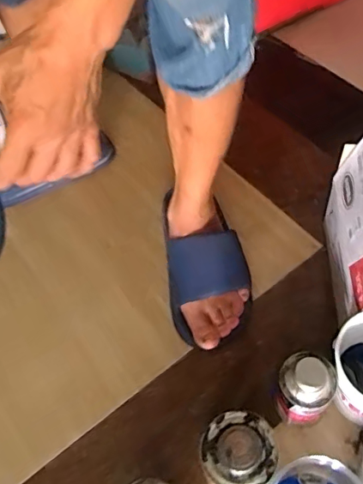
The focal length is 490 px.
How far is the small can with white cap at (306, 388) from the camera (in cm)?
59.3
